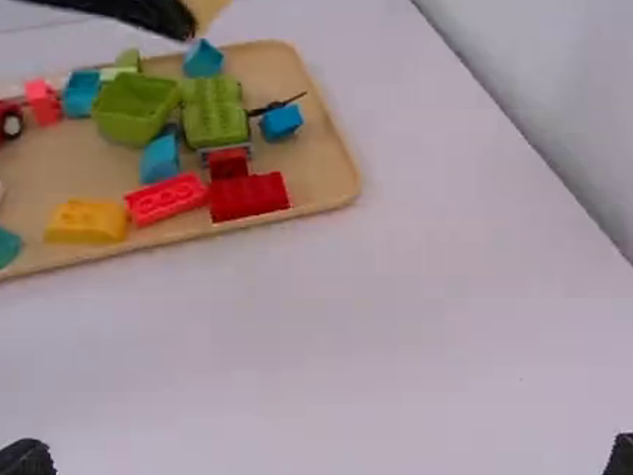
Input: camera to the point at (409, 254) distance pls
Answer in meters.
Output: 0.464 m.
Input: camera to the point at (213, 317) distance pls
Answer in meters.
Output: 0.423 m.
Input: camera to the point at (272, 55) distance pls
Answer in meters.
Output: 0.653 m.
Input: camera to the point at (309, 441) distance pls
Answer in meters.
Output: 0.361 m.
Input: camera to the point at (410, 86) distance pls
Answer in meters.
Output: 0.622 m.
